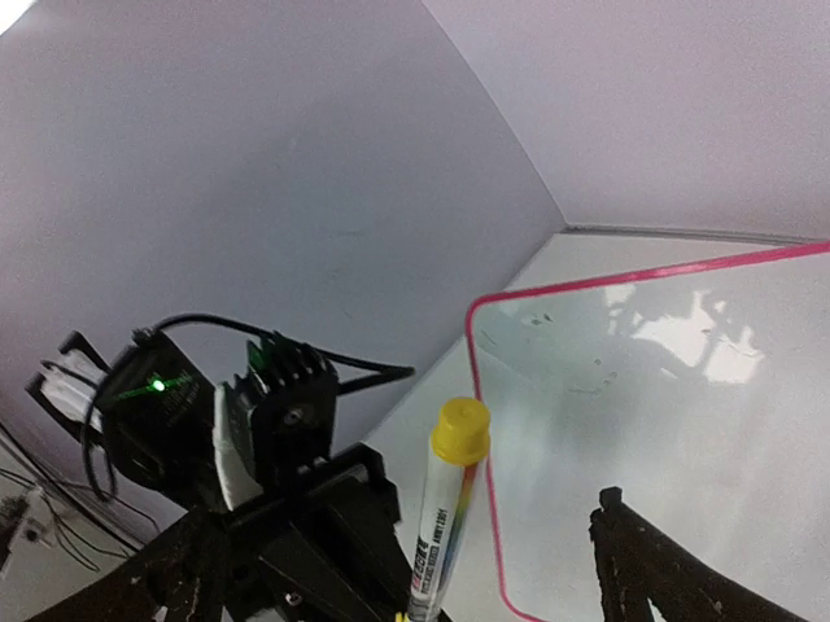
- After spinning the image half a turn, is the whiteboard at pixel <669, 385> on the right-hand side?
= no
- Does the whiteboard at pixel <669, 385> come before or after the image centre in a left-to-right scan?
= after
